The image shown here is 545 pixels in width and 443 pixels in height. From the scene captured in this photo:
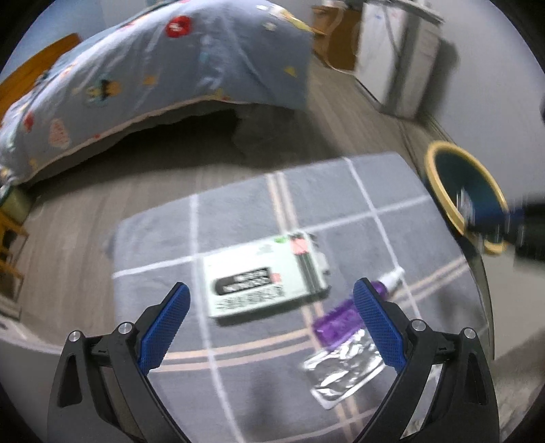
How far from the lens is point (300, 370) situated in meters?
0.182

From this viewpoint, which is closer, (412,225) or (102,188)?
(412,225)

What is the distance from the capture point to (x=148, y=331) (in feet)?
0.212

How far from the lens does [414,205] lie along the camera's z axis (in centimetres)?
27.3

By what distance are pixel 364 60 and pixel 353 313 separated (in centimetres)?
121.7

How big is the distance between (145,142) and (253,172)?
0.550 metres

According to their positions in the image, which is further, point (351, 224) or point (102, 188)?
point (102, 188)

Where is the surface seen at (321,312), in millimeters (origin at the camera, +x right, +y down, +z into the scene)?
(54, 97, 215)

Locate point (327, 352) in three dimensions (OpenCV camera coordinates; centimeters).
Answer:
(5.7, 13.4, 18.7)

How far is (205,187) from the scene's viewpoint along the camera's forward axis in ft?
1.955

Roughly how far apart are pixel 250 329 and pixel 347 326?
4.02 inches

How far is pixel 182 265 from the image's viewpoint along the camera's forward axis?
0.243 meters

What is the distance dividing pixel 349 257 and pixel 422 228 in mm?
132

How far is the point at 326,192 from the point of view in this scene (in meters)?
0.291

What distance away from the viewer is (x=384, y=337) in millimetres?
71

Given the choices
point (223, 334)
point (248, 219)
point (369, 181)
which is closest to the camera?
point (223, 334)

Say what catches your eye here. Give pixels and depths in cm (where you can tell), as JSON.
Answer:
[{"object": "crumpled silver blister pack", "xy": [344, 371], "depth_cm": 17.0}, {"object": "bin", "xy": [439, 194], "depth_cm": 25.1}, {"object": "white medicine box", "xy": [262, 283], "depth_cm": 21.4}, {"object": "purple spray bottle", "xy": [336, 324], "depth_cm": 18.1}, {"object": "wooden floor", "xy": [85, 218]}, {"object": "bed", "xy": [177, 68], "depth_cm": 40.4}]

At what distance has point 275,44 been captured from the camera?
0.375 m
